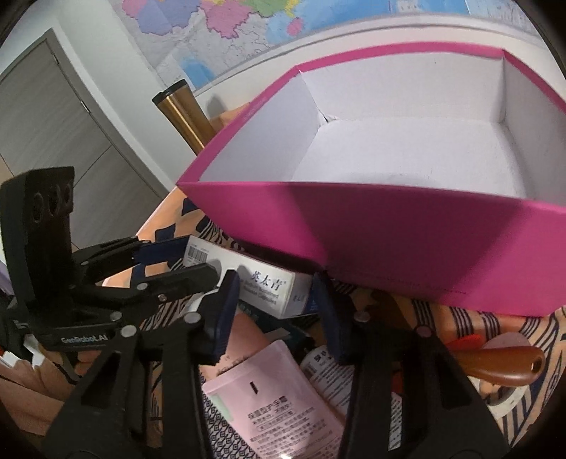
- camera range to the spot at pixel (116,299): 9.0 centimetres
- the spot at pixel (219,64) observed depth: 38.5 centimetres
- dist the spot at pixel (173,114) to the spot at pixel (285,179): 30.8 centimetres
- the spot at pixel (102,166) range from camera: 97.9 centimetres
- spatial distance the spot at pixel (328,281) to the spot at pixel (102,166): 142.4 centimetres
